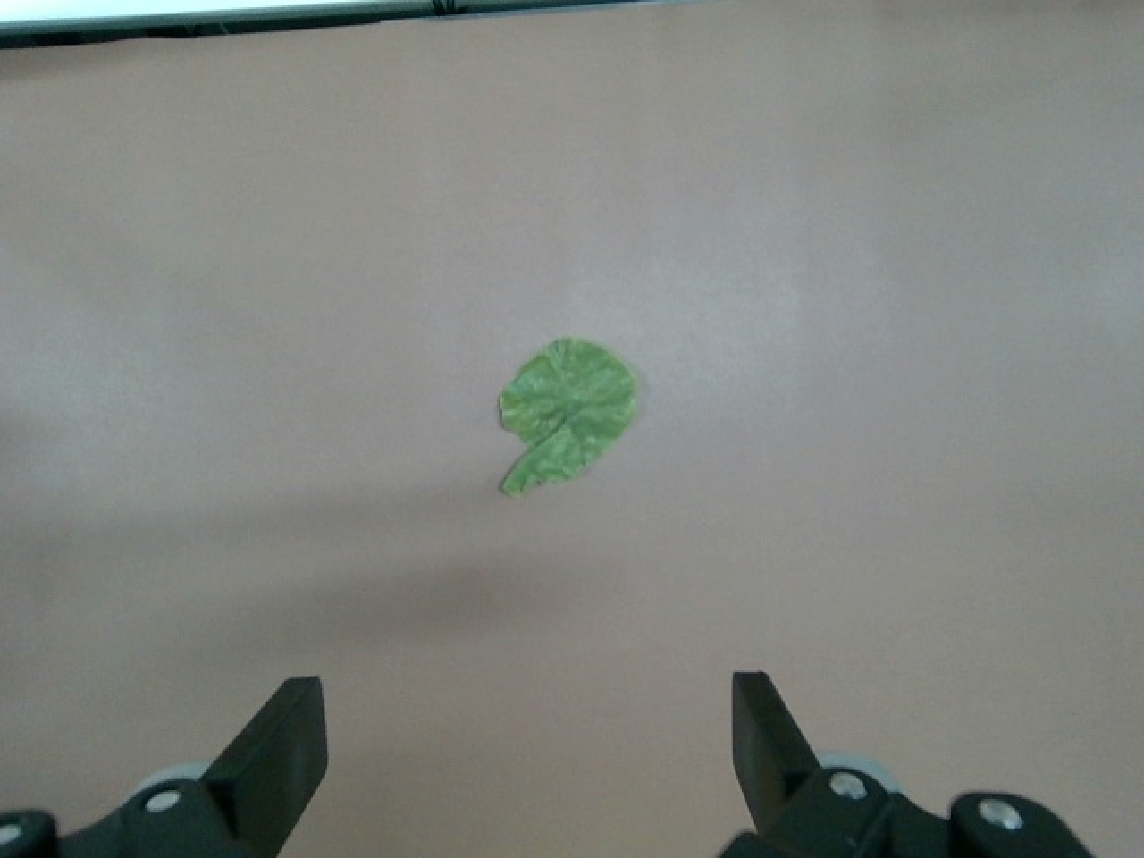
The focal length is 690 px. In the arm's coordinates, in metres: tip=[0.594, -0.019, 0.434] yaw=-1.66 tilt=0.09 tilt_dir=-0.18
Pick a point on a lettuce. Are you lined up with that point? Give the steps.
Lettuce: pixel (569, 410)
Where the gripper would land: (555, 484)
Error right in the image ~ 0.012 m
Error up in the image ~ 0.064 m
Image right, in the arm's axes = (cos(yaw), sin(yaw)) = (cos(-1.66), sin(-1.66)) = (-0.089, -0.996)
Image up, in the arm's axes = (-sin(yaw), cos(yaw)) = (0.996, -0.089)
Move = error right * image right + error up * image up = 0.012 * (-0.089, -0.996) + 0.064 * (0.996, -0.089) = (0.063, -0.018) m
Goal = tip + move = (0.594, -0.019) + (0.063, -0.018) = (0.657, -0.037) m
Length of the move = sqrt(0.063**2 + (-0.018)**2) = 0.066 m
Lined up (within 0.02 m)? 0.066 >= 0.02, so no
